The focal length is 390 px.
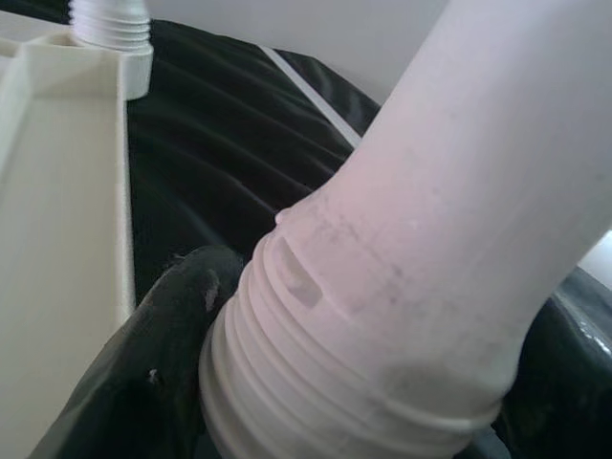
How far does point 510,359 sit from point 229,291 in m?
0.049

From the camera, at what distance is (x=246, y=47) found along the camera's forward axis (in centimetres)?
46.9

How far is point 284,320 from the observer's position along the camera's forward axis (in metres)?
0.057

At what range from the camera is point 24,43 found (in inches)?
8.24

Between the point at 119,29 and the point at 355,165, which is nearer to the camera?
the point at 355,165

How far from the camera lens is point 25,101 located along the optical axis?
0.656 ft

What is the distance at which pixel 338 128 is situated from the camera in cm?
33.9

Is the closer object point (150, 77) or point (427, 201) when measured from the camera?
point (427, 201)

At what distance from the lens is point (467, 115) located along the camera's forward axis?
0.182ft

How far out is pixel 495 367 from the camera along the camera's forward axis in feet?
0.193

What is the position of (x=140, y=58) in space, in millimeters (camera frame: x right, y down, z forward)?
(-104, -103, 240)

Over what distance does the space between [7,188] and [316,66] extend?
444 millimetres

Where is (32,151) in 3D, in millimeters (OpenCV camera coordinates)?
(-124, -33, 174)

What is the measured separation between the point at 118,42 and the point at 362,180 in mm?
232

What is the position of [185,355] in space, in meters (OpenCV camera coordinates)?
(-0.019, 0.021, 0.061)

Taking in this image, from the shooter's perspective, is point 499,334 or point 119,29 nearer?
point 499,334

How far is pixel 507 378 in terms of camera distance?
0.198 feet

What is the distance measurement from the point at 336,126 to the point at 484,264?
30.2 cm

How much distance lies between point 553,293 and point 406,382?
3.0 cm

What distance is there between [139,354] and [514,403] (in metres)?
0.060

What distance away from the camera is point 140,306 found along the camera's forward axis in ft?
0.215
